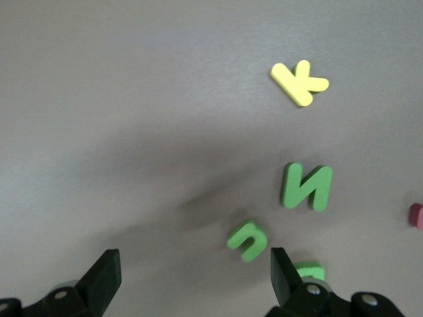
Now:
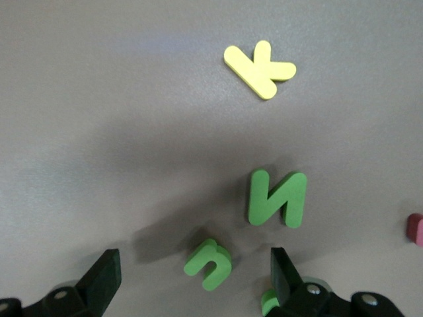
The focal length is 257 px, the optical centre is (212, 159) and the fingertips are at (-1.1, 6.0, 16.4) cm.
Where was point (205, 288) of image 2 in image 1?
[244, 259]
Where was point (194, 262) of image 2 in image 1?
[236, 238]
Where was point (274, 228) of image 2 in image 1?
[304, 210]
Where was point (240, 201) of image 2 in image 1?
[277, 187]
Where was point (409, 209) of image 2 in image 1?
[412, 199]
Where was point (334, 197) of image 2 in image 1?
[352, 187]
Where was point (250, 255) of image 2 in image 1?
[283, 233]
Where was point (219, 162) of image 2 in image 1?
[258, 156]
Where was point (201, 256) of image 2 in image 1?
[242, 233]
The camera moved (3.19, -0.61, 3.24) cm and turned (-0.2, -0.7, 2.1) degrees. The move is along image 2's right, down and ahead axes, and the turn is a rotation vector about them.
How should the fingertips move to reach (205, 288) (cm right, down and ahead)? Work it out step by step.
Match in image 1: (244, 259)
Lens distortion: small
With the camera's turn undone = (244, 259) rotated by (0.2, 0.7, -2.1) degrees = (251, 257)
Disparity in x = 251 - 205 = 46 px
Pixels from centre = 251 - 212 = 39 px
Depth = (focal length * move right - pixels from centre * move ahead) / disparity = (257 * 3.19 - 39 * 3.24) / 46 = (819.83 - 126.36) / 46 = 693.47 / 46 = 15.1 cm
Right of the camera = (x - centre x) * depth / focal length = (205 - 212) * 15.1 / 257 = -0.4 cm
Down from the camera = (y - centre y) * depth / focal length = (288 - 159) * 15.1 / 257 = 7.6 cm
Offset = (right, down, depth) - fingertips = (-0.4, 7.6, 15.1) - (-1.1, 6.0, 16.4) = (0.7, 1.6, -1.3) cm
Between the fingers? maybe
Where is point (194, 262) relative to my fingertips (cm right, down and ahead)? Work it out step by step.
Match in image 1: (236, 238)
Lens distortion: small
With the camera's turn undone = (236, 238) rotated by (0.2, 0.7, -2.1) degrees = (242, 236)
Disparity in x = 242 - 194 = 48 px
Pixels from centre = 242 - 212 = 30 px
Depth = (focal length * move right - pixels from centre * move ahead) / disparity = (257 * 3.19 - 30 * 3.24) / 48 = (819.83 - 97.2) / 48 = 722.63 / 48 = 15.1 cm
Right of the camera = (x - centre x) * depth / focal length = (194 - 212) * 15.1 / 257 = -1.1 cm
Down from the camera = (y - centre y) * depth / focal length = (262 - 159) * 15.1 / 257 = 6.1 cm
Offset = (right, down, depth) - fingertips = (-1.1, 6.1, 15.1) - (-1.1, 6.0, 16.4) = (0.0, 0.1, -1.3) cm
Between the fingers? yes
